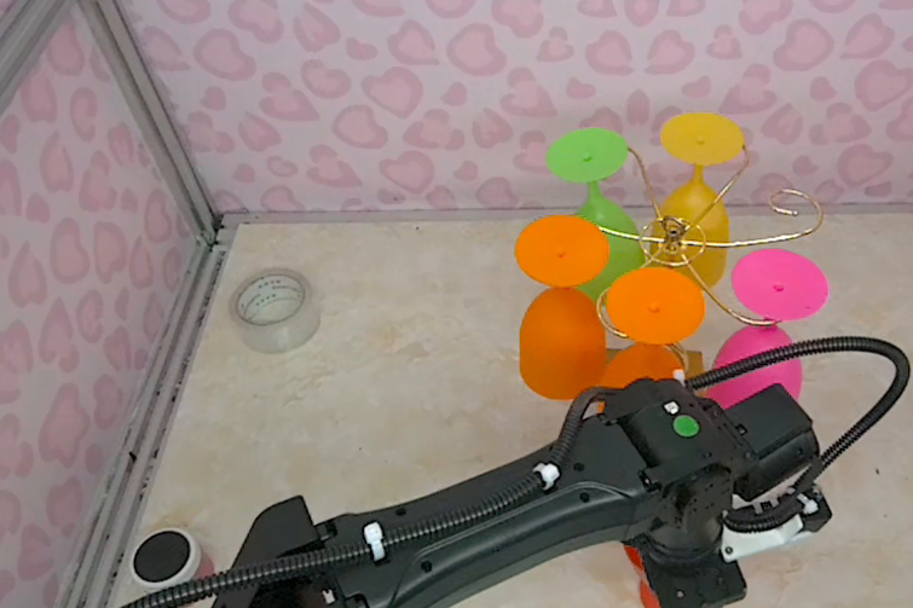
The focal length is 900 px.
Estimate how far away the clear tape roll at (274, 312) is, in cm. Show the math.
Endpoints: (230, 312), (319, 312)
True span ~ 11.4 cm
Span in the image = 319 - 230 = 89 px
Distance = focal length * true span / span in the image = 900 * 11.4 / 89 = 115.3 cm
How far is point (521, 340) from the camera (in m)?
0.824
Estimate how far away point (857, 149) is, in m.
1.193
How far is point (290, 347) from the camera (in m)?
1.121
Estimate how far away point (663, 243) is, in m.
0.770
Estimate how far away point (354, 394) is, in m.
1.053
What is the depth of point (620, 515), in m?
0.512
